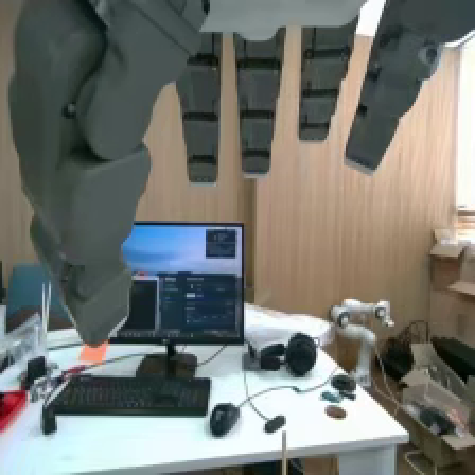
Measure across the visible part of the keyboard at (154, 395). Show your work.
Physical size ≈ 44.0 cm
Opposite edges: (58, 394), (209, 397)
Size in pixels = √((209 - 58)² + (397 - 394)²) = 151 px
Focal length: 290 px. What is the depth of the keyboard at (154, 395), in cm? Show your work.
Distance from the camera = focal length · physical size / size in pixels = 290 · 44.0 / 151 = 84.5 cm
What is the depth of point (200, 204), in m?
2.744
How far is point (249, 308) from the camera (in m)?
1.126
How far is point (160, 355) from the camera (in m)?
1.108
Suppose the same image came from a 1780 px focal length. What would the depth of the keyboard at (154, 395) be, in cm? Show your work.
Distance from the camera = focal length · physical size / size in pixels = 1780 · 44.0 / 151 = 518.7 cm
